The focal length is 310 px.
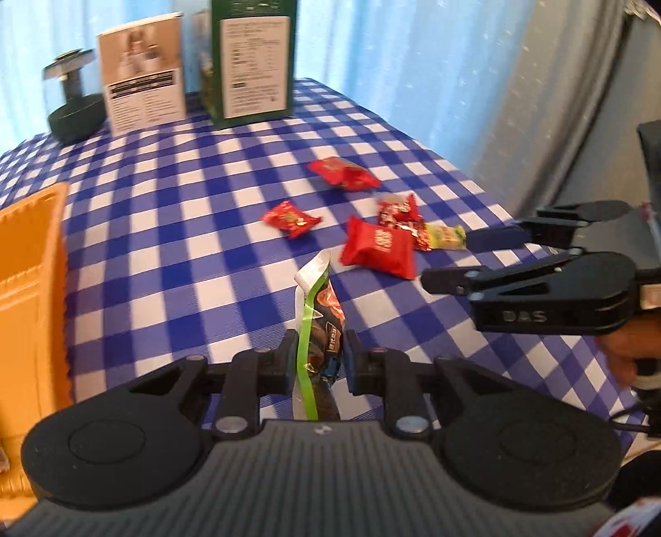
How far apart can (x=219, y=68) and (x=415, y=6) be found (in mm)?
567

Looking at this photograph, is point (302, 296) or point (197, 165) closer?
point (302, 296)

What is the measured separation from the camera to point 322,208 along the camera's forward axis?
0.305 metres

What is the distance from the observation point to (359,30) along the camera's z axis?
61.8cm

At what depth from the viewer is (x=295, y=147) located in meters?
0.377

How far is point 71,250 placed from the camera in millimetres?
233

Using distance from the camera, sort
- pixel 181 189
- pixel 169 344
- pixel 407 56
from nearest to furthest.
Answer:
pixel 169 344, pixel 181 189, pixel 407 56

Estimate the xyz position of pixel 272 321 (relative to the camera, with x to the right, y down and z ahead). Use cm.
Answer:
(-3.6, 4.2, 21.6)

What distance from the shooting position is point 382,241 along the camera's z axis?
0.807ft

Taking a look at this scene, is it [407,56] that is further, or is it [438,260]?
[407,56]

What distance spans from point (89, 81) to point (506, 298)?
65.0 centimetres

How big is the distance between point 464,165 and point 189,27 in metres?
0.992

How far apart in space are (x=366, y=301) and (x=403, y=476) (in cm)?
19.2

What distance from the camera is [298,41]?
58.3cm

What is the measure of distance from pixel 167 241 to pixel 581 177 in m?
1.245

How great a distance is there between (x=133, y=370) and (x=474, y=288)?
225mm

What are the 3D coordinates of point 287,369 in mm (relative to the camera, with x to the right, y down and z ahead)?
(-11, 36, 98)

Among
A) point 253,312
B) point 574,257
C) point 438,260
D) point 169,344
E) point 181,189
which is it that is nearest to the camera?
point 574,257

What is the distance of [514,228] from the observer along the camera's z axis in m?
0.194

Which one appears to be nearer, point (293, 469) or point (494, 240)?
point (293, 469)

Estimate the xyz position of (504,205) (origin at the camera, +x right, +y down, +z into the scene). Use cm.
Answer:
(72.4, -22.4, 106.5)

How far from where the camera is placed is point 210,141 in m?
0.376

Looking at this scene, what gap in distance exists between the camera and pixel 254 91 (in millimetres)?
390
